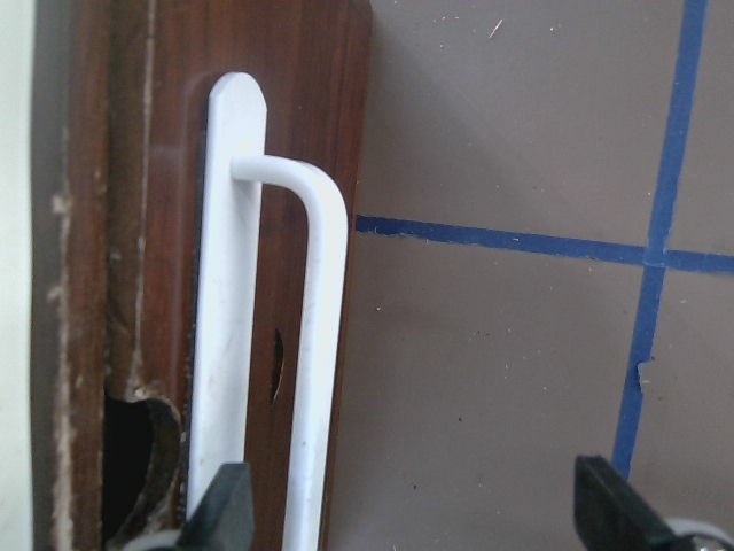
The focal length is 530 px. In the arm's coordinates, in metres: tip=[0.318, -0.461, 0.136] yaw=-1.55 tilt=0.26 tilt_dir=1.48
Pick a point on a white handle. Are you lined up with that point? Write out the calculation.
White handle: pixel (237, 165)
Going straight down, the gripper lands at: (459, 360)
Gap right in the picture ~ -0.039 m
Gap up in the picture ~ 0.090 m
Picture right, in the arm's axes = (cos(yaw), sin(yaw)) = (cos(-1.55), sin(-1.55)) = (0.021, -1.000)
Picture up, in the arm's axes = (-sin(yaw), cos(yaw)) = (1.000, 0.021)
Move = gap right * picture right + gap up * picture up = -0.039 * (0.021, -1.000) + 0.090 * (1.000, 0.021) = (0.089, 0.041) m
Target = tip + move = (0.318, -0.461) + (0.089, 0.041) = (0.407, -0.420) m
Distance to move = sqrt(0.089**2 + 0.041**2) = 0.098 m
Lined up (within 0.02 m)? 0.098 >= 0.02, so no
